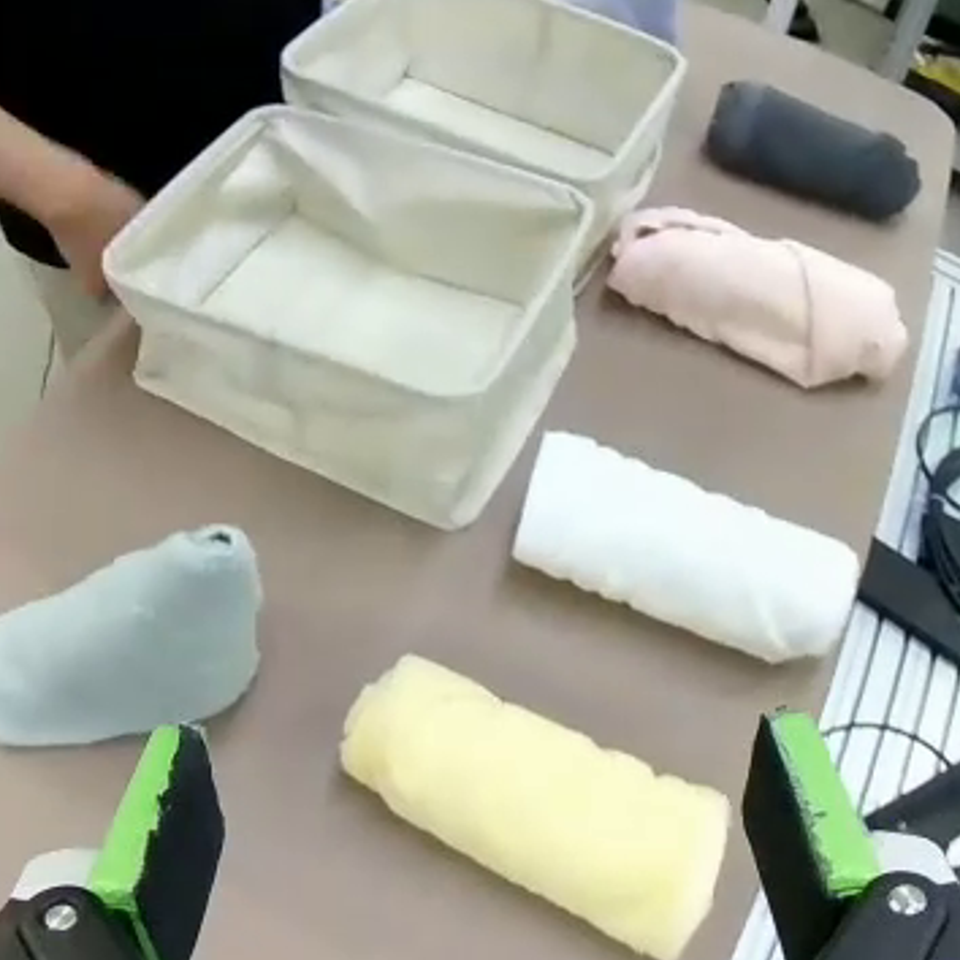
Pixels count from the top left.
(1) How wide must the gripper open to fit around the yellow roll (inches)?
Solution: 3 inches
